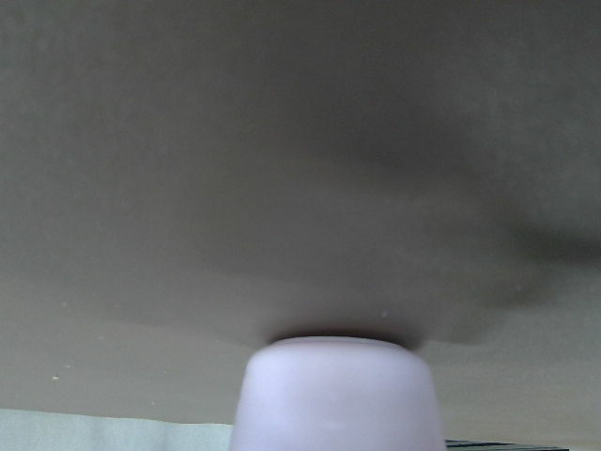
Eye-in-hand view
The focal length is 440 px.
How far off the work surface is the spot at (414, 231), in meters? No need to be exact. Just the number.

0.00

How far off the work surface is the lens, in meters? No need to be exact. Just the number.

0.04

